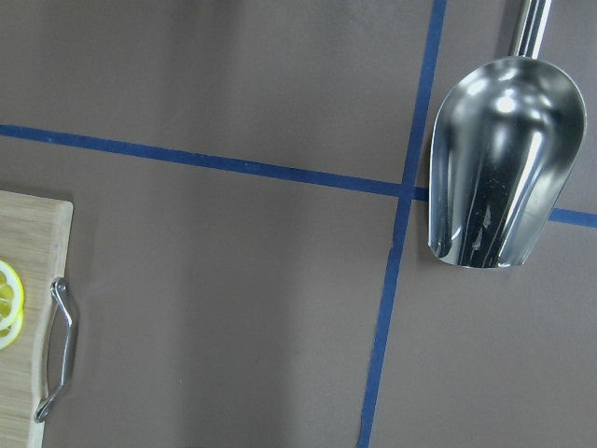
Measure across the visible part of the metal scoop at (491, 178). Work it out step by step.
True span ≈ 18.8 cm
Edge pixels: (461, 265), (545, 24)
Span in pixels = sqrt((545 - 461)^2 + (265 - 24)^2) = 255 px
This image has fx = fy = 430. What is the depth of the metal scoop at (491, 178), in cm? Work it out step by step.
Depth = focal length * true span / span in pixels = 430 * 18.8 / 255 = 31.7 cm
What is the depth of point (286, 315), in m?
0.342
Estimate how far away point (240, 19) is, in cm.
33.4
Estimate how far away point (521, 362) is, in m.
0.331
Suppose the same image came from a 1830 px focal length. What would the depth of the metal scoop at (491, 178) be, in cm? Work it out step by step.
Depth = focal length * true span / span in pixels = 1830 * 18.8 / 255 = 134.9 cm
